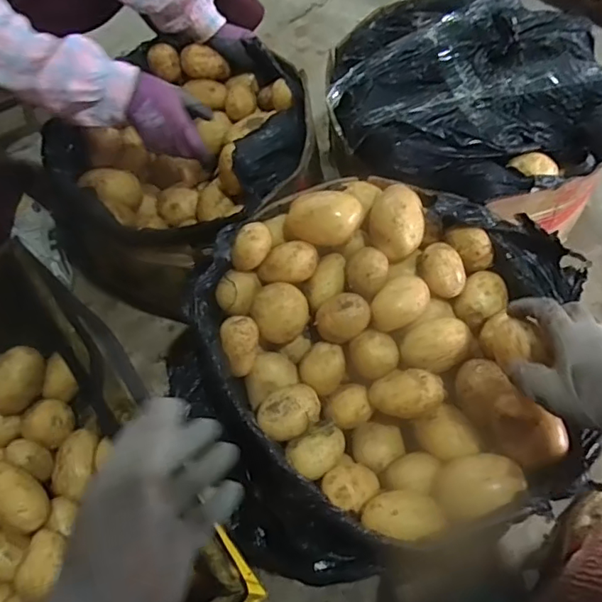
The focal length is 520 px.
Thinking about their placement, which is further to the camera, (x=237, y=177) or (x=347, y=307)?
(x=237, y=177)

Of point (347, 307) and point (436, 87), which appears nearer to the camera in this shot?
point (347, 307)

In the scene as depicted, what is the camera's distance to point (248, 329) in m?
0.625

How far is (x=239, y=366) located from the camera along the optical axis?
628 millimetres

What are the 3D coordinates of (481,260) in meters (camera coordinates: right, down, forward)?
(0.237, -0.053, 0.682)

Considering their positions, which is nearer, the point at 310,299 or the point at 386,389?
the point at 386,389

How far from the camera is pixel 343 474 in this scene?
1.920ft

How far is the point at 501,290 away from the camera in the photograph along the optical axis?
0.673 meters

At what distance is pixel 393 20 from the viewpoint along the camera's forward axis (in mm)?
900

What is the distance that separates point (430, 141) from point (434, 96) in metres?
0.110

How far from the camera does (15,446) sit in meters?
0.749

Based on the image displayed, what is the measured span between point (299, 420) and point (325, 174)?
66.3 centimetres

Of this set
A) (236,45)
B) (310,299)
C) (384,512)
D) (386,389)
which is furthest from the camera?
(236,45)

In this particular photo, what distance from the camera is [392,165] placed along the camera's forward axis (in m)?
0.721

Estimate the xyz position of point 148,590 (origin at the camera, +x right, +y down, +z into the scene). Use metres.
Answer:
(-0.088, 0.166, 0.297)

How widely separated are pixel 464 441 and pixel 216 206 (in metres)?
0.499

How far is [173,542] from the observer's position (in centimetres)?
33.6

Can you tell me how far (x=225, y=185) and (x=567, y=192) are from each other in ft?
1.665

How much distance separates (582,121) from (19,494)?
912mm

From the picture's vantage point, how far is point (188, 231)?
739 mm

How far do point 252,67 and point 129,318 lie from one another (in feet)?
1.696

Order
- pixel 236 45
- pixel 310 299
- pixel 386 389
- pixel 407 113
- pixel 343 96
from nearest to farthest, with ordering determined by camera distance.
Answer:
pixel 386 389 < pixel 310 299 < pixel 407 113 < pixel 343 96 < pixel 236 45

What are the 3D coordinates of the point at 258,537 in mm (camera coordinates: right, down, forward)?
(-54, 296, 651)
